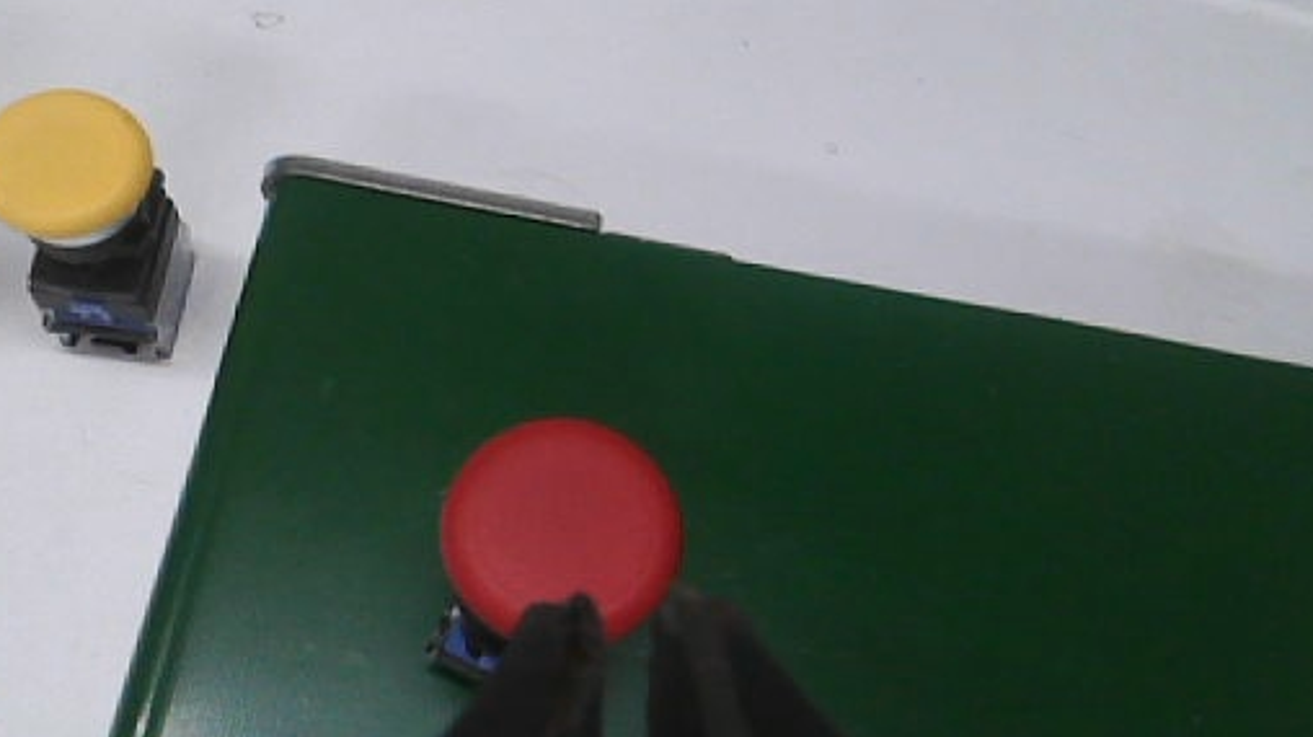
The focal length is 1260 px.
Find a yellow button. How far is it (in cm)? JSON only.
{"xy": [63, 164], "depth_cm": 28.8}
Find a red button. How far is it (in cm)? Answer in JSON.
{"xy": [562, 513], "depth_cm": 21.3}
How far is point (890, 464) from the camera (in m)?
0.296
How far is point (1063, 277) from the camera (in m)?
0.403
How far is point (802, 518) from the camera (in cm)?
28.8
